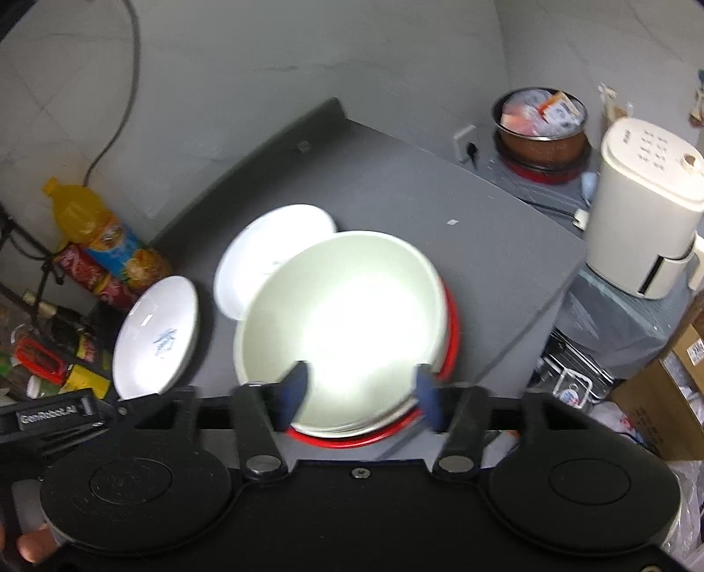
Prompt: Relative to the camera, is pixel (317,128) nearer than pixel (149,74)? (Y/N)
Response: N

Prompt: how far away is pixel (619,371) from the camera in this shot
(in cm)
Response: ~54.2 cm

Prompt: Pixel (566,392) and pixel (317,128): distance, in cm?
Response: ~80.4 cm

